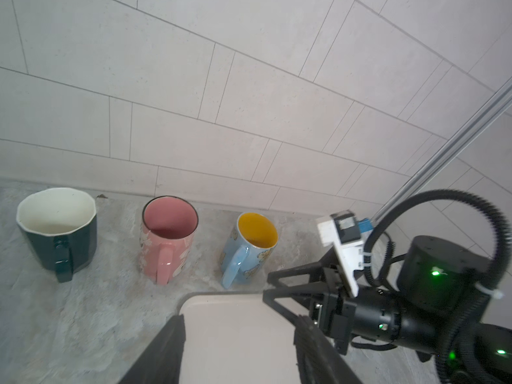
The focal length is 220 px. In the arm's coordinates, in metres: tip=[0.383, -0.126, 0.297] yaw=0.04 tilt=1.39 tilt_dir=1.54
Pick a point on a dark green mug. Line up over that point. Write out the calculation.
Dark green mug: pixel (57, 236)
Going straight down, the gripper lands: below the image
Offset right in the image ≈ -0.173 m
Offset up in the image ≈ 0.148 m
Image right, in the arm's axes = (cos(yaw), sin(yaw)) = (cos(0.04), sin(0.04)) = (0.999, 0.040)
Image up, in the arm's axes = (-sin(yaw), cos(yaw)) = (-0.040, 0.999)
Move = offset right · image right + offset up · image up = -0.173 · (0.999, 0.040) + 0.148 · (-0.040, 0.999) = (-0.179, 0.141) m
Target = tip + move = (0.383, -0.126) + (-0.179, 0.141) = (0.204, 0.015) m
Length of the move = √((-0.179)² + 0.141²) = 0.228 m
Lined up already (within 0.02 m)? 0.228 ≥ 0.02, so no
